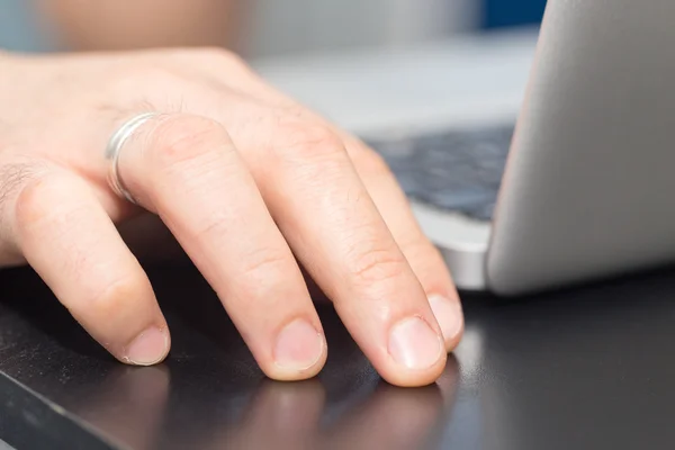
**Question:** Where along the depth axis is the surface at (431, 344), counting from the camera? Report lengths in centimeters. A rough figure will do.
**Answer:** 31 cm.

**Question:** Where along the depth axis is the silver ring, counting from the camera? Report lengths in centimeters. A rough figure will do.
**Answer:** 35 cm.

**Question:** Where along the depth axis is the surface at (639, 29), counting from the camera? Report lengths in centimeters. A rough figure will do.
**Answer:** 31 cm.

**Question:** Where along the depth axis is the surface at (302, 244), counting from the camera? Report lengths in centimeters. A rough figure will do.
**Answer:** 33 cm.

**Question:** Where along the depth axis is the surface at (82, 163), counting from the camera? Report lengths in centimeters. A rough figure will do.
**Answer:** 36 cm.

